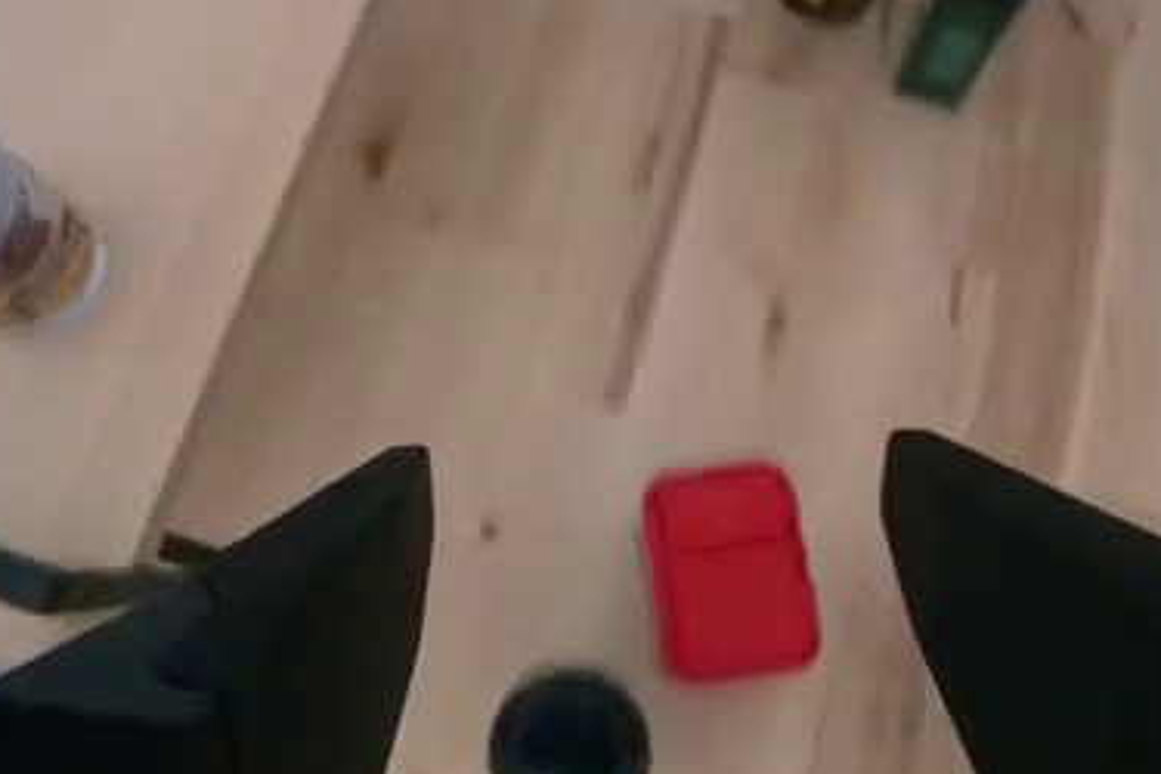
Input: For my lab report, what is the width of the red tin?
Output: 4.8cm
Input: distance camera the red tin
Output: 30.3cm
